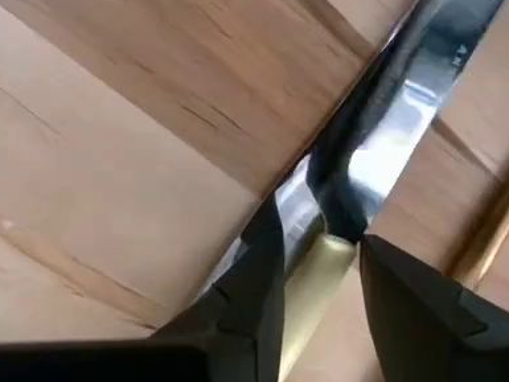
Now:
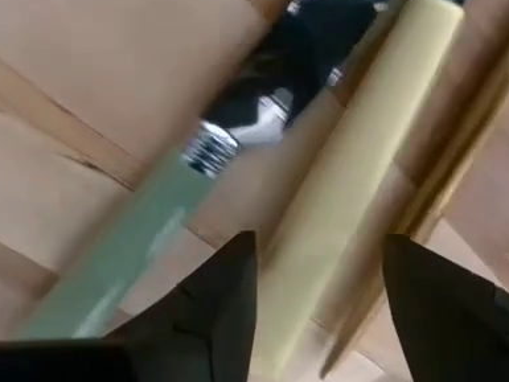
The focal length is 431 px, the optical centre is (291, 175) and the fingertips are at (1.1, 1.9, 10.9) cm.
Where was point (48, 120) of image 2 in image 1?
[112, 296]
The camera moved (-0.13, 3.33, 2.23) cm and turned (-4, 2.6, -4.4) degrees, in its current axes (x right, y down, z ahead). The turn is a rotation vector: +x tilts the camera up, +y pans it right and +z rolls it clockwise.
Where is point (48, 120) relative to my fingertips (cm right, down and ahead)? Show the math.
Same point in image 1: (112, 296)
Lens distortion: small
With the camera's turn undone = (112, 296) rotated by (4, -2.6, 4.4) degrees = (84, 251)
Disparity in y = 251 - 120 = 131 px
Pixels from centre = 251 - 175 = 76 px
Depth = (focal length * move down - pixels from centre * move ahead) / disparity = (431 * 3.33 - 76 * 2.23) / 131 = (1435.23 - 169.48) / 131 = 1265.75 / 131 = 9.7 cm
Right of the camera = (x - centre x) * depth / focal length = (48 - 291) * 9.7 / 431 = -5.5 cm
Down from the camera = (y - centre y) * depth / focal length = (120 - 175) * 9.7 / 431 = -1.2 cm
From the fingertips = (right, down, depth) - fingertips = (-5.5, -1.2, 9.7) - (1.1, 1.9, 10.9) = (-6.6, -3.1, -1.2) cm
Is that point where the fingertips would close? no
